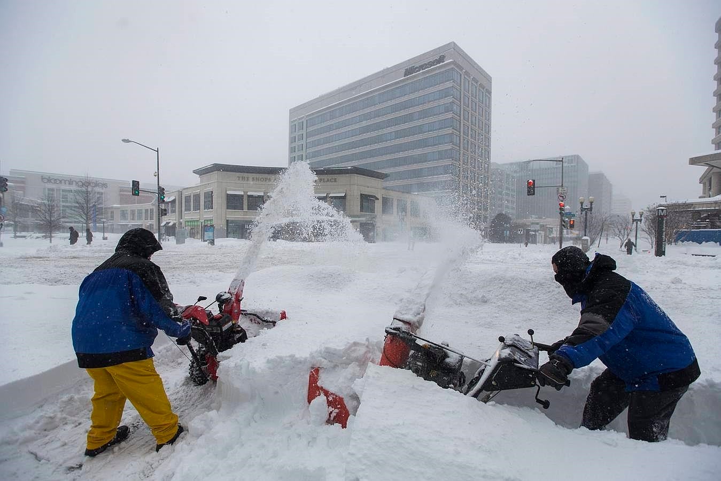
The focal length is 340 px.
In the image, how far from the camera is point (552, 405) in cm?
355

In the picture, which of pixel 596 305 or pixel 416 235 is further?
pixel 416 235

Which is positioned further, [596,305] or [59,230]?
[59,230]

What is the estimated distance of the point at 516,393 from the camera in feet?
11.4

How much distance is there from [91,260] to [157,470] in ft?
52.8

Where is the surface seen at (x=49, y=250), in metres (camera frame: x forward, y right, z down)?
(18.30, -16.97, 0.57)

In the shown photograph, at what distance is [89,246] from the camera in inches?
831

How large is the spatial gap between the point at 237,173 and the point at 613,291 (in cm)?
3734

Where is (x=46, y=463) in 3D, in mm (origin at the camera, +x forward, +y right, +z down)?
(2588, -2421, 1718)

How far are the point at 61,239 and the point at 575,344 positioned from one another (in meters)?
44.1

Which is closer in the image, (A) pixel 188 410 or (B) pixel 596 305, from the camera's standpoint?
(B) pixel 596 305

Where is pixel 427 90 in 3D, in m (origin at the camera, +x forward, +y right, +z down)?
(57.34, 11.42, -25.64)

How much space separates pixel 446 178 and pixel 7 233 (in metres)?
59.4

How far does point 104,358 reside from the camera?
255cm

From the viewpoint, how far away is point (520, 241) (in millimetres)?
57438

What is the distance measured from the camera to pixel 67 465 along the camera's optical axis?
255 centimetres

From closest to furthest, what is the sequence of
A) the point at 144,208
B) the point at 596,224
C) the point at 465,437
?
the point at 465,437 → the point at 596,224 → the point at 144,208

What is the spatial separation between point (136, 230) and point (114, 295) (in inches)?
24.5

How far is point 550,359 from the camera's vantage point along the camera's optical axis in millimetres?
2281

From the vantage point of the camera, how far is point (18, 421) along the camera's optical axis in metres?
2.90

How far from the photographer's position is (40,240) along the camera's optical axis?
2894 cm

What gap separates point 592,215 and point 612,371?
36785 mm

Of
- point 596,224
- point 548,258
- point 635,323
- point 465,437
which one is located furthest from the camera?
point 596,224
